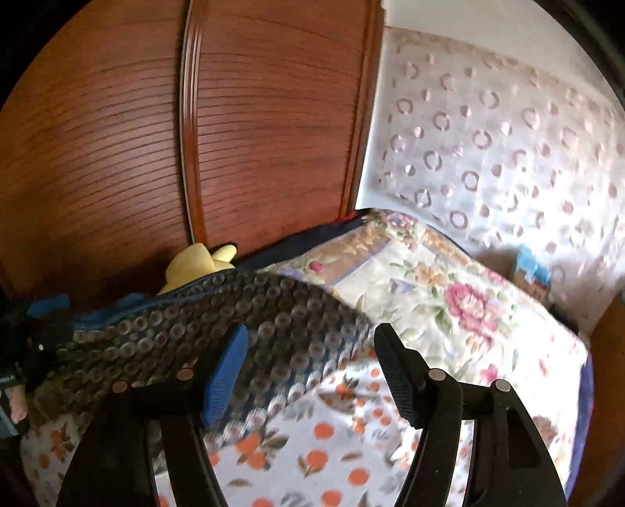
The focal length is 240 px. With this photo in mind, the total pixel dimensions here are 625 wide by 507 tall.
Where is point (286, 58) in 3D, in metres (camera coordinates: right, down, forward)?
(-0.059, -0.485, 0.408)

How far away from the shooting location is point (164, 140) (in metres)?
0.34

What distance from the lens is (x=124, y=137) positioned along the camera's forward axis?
0.28m

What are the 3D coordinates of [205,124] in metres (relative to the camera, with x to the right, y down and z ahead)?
(-0.207, -0.280, 0.386)

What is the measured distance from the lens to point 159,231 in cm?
40.6

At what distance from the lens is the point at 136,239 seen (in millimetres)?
374

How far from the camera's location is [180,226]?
1.445 ft

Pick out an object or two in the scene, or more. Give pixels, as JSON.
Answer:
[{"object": "orange-print bedsheet", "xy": [320, 441]}]

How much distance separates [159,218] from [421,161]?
872 millimetres

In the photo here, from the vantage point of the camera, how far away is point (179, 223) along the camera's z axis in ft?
1.43

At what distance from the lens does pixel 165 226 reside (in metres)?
0.41

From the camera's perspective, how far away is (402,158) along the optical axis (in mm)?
842
